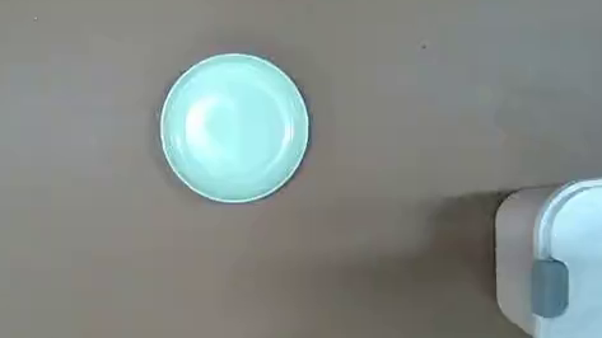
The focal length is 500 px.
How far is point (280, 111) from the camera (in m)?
0.675
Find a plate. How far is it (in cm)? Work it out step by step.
Location: (234, 128)
Opposite edges: (159, 128), (309, 128)
Span in pixels = 309 - 159 = 150 px
True span ≈ 20.3 cm
Depth = focal length * true span / span in pixels = 500 * 20.3 / 150 = 67.7 cm
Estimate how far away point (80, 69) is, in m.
0.679
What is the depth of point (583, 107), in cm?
69.9
